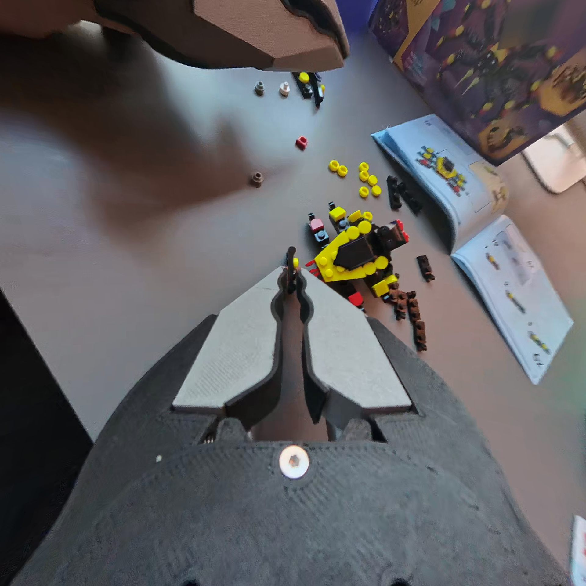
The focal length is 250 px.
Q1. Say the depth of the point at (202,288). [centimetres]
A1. 14.0 cm

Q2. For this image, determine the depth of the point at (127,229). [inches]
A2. 5.3 in

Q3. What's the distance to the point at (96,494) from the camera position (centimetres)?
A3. 4.8 cm

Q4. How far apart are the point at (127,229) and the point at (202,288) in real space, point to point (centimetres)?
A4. 5.1 cm

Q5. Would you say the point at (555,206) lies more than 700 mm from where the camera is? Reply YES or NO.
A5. NO

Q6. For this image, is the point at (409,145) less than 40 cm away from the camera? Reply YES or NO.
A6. YES

